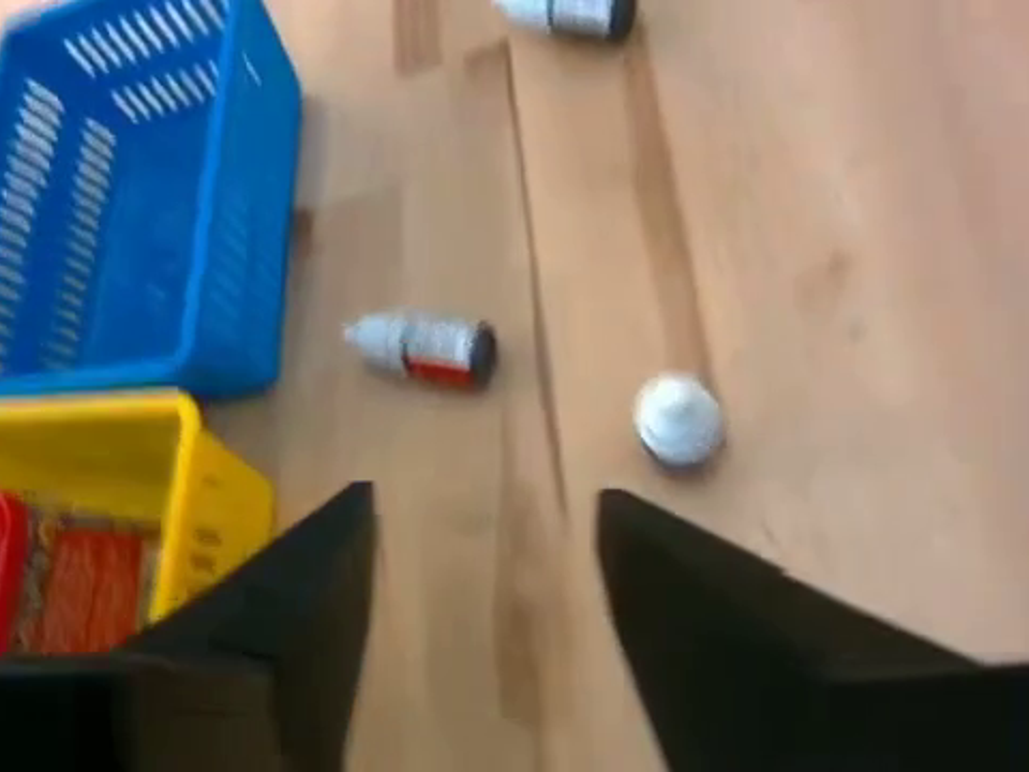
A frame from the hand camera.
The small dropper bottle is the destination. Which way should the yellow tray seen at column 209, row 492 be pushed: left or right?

Right

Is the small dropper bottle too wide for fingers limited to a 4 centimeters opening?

No

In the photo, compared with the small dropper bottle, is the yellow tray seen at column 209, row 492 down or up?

Down

